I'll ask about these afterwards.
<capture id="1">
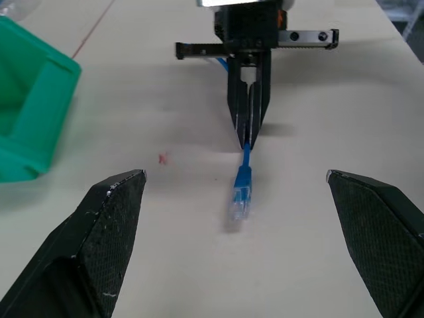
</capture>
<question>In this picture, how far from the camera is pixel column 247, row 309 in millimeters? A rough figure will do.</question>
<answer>around 141 millimeters</answer>
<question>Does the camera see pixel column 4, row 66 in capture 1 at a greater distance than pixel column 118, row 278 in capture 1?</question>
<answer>yes</answer>
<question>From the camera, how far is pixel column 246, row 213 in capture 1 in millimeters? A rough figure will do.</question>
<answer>around 178 millimeters</answer>
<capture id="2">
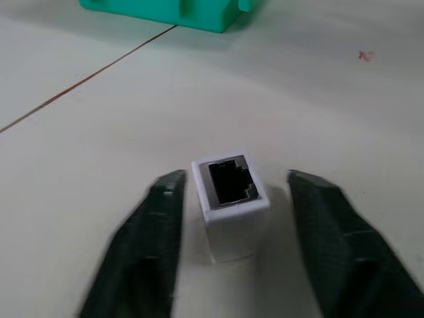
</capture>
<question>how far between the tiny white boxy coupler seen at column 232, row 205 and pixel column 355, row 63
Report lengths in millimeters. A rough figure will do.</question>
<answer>around 151 millimeters</answer>
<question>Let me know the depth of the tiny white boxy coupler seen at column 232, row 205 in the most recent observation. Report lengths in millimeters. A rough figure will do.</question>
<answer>around 79 millimeters</answer>
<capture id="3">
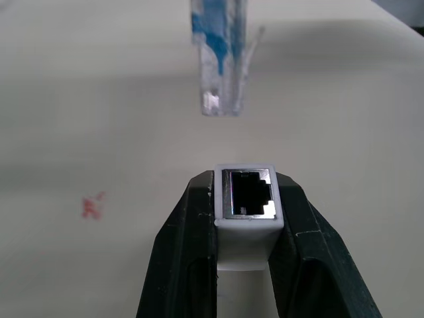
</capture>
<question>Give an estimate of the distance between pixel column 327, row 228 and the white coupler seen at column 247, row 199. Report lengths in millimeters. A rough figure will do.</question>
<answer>around 22 millimeters</answer>
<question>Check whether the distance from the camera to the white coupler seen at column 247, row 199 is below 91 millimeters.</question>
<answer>yes</answer>
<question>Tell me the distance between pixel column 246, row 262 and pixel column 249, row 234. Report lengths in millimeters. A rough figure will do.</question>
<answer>around 17 millimeters</answer>
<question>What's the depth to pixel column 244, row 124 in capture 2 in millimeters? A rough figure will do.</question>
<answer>around 138 millimeters</answer>
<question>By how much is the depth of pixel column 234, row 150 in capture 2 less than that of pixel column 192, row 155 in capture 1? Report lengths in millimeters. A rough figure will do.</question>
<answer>85 millimeters</answer>
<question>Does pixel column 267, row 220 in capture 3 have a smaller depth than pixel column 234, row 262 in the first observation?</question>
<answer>yes</answer>
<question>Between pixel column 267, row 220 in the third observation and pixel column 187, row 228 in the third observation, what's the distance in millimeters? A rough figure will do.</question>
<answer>around 21 millimeters</answer>
